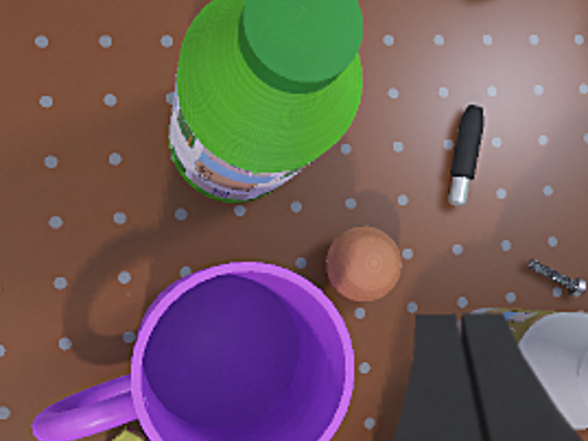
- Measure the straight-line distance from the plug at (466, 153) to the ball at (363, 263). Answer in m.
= 0.080
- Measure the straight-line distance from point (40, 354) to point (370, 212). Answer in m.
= 0.155
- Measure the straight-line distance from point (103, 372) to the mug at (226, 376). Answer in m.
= 0.051
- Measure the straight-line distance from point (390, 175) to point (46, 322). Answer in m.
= 0.164
